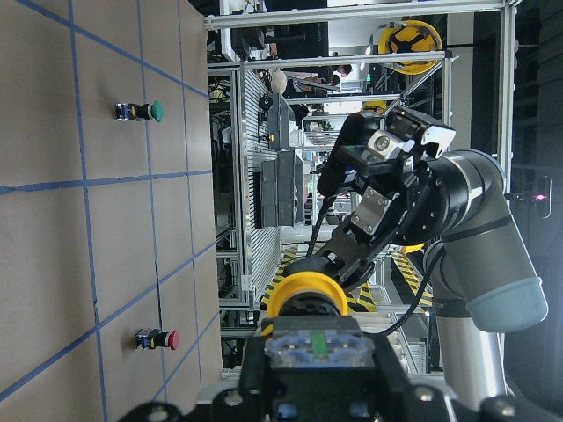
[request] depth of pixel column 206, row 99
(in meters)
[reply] About 1.302 m
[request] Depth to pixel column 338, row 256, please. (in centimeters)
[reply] About 29.7 cm
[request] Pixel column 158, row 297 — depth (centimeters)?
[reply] About 92.4 cm
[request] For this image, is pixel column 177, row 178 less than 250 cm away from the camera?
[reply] Yes
